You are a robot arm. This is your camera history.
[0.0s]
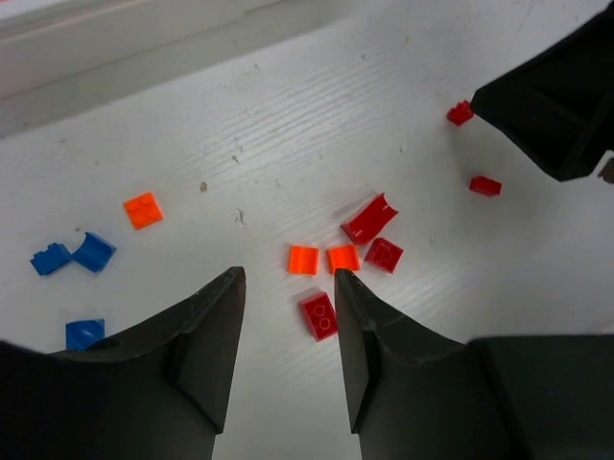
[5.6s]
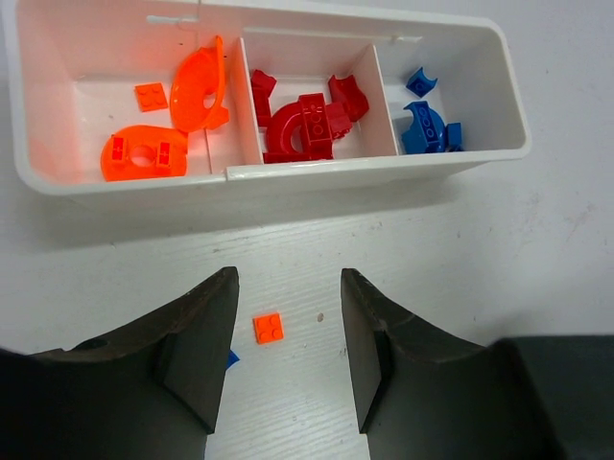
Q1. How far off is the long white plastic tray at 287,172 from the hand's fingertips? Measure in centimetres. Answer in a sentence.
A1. The straight-line distance between the gripper tips and the long white plastic tray at 287,172 is 5.8 cm.

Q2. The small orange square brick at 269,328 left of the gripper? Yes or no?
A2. yes

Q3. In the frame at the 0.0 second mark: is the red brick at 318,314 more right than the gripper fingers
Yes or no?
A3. yes

